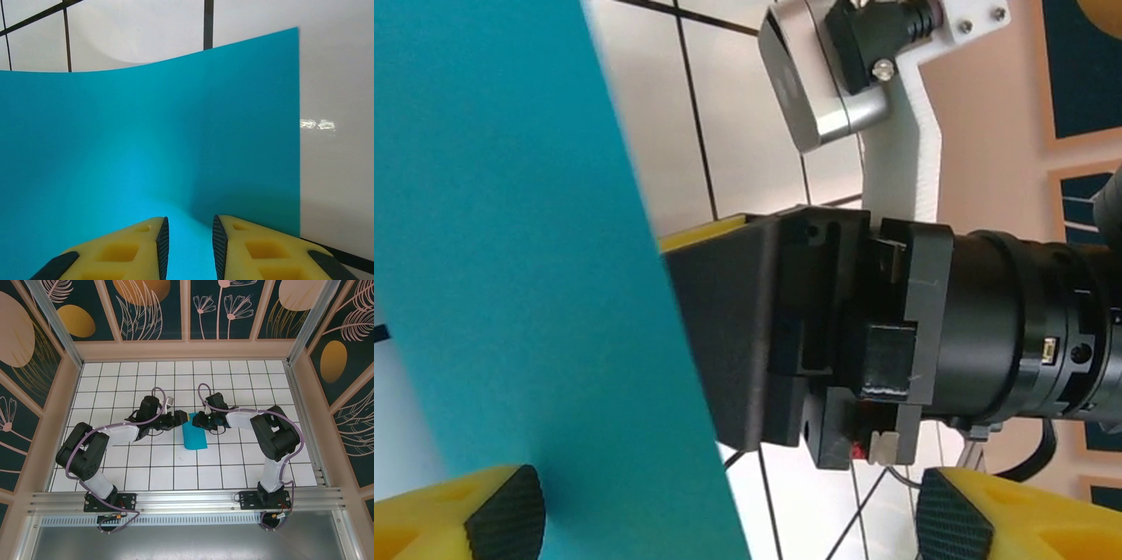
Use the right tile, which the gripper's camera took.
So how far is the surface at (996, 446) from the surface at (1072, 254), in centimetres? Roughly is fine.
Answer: around 61 cm
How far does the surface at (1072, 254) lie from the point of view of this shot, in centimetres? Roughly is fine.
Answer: around 17 cm
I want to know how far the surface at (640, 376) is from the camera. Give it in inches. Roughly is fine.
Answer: around 3 in
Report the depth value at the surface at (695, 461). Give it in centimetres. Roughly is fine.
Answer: around 8 cm
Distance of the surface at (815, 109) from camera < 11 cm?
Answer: no
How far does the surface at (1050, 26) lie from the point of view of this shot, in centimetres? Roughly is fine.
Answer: around 59 cm
